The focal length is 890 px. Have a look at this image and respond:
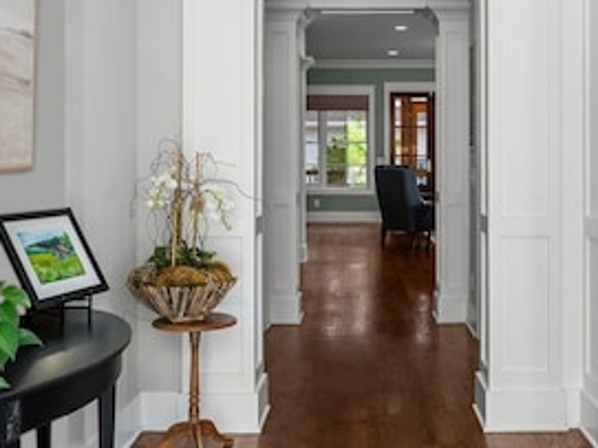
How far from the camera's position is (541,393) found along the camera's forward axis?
4.00 m

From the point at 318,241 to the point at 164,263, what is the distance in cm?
842

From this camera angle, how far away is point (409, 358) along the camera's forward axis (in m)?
5.44

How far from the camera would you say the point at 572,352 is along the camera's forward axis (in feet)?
13.1

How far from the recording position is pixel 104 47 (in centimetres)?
351

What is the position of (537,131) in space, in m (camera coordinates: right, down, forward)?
(1.08, -0.42, 3.93)

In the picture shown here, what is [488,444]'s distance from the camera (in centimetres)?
382

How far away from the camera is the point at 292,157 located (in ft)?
21.4

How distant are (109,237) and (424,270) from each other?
20.0 feet

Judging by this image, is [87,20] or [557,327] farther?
[557,327]

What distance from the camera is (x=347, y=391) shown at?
4723 millimetres

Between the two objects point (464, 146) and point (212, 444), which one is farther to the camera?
point (464, 146)

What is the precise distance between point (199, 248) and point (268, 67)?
9.07ft

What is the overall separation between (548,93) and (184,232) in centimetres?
173

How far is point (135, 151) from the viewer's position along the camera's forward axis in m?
4.02

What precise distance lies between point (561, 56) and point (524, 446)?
5.62 feet

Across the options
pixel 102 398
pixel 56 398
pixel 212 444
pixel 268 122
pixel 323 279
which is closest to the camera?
pixel 56 398

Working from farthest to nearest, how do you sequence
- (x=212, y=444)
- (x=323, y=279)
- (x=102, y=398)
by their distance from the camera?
(x=323, y=279) > (x=212, y=444) > (x=102, y=398)

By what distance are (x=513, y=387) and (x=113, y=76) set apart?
2199 millimetres

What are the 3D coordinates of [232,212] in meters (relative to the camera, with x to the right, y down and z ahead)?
(-0.29, -0.05, 4.03)

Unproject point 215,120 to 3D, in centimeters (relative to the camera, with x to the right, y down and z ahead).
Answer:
(-37, -47, 403)

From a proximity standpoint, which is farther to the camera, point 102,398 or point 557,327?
point 557,327

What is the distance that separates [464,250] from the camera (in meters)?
6.62
